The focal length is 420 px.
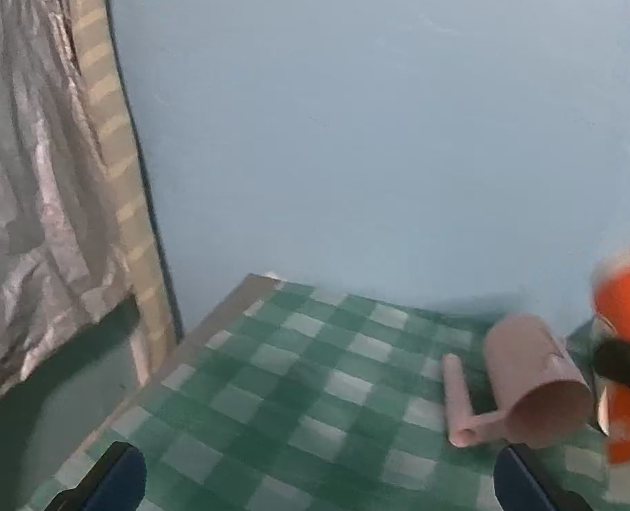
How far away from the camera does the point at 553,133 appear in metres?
0.341

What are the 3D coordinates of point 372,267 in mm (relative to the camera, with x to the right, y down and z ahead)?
(63, 13, 461)

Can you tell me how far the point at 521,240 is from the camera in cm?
39.2

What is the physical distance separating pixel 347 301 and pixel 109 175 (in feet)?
0.995

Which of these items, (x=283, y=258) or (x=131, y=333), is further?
(x=131, y=333)

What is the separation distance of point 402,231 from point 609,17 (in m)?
0.316

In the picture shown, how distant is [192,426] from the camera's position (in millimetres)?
288

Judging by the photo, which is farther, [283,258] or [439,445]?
[283,258]

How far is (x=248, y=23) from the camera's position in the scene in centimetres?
39.2

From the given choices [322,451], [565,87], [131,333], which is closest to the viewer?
[322,451]

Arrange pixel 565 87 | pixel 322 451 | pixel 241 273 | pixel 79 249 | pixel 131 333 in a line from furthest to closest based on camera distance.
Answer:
pixel 131 333 > pixel 241 273 > pixel 79 249 > pixel 565 87 > pixel 322 451

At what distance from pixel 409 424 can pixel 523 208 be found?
236 mm

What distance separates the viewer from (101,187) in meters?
0.444

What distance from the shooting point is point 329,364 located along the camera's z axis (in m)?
0.363

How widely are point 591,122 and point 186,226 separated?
47.3 cm

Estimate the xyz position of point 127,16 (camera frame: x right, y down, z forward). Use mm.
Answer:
(-226, -305, 424)

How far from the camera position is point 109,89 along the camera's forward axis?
41.0cm

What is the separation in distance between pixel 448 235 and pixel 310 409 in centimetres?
22.5

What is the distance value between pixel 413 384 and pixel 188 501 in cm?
20.9

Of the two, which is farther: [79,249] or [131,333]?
[131,333]

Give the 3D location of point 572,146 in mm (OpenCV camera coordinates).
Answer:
(241, -112, 338)

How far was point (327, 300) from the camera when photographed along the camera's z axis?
45.8 centimetres

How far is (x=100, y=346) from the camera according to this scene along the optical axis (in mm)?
581
